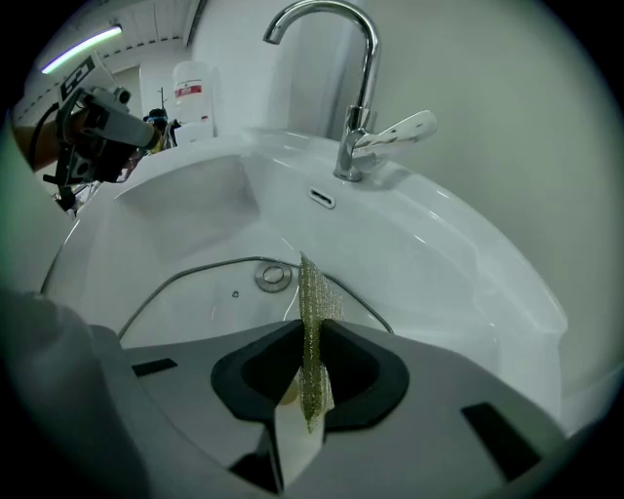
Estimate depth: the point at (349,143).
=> 7.0 in
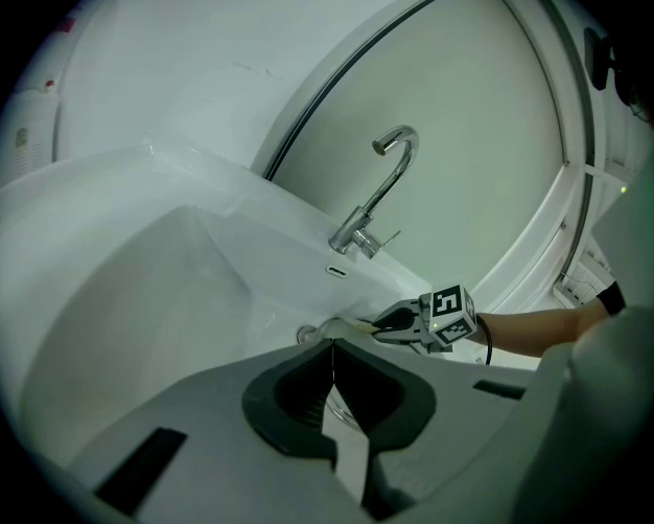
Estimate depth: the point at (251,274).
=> 11.1 in
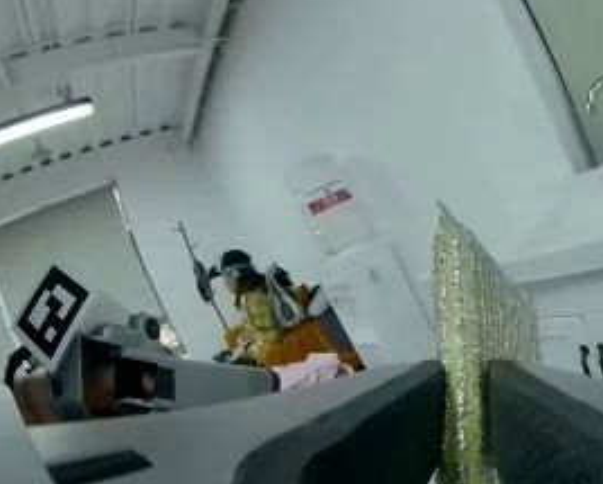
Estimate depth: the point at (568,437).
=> 2.2 in
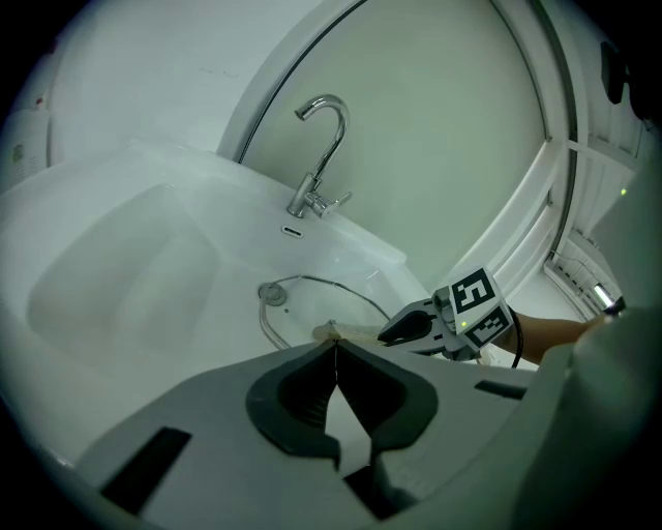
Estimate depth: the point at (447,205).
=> 29.1 in
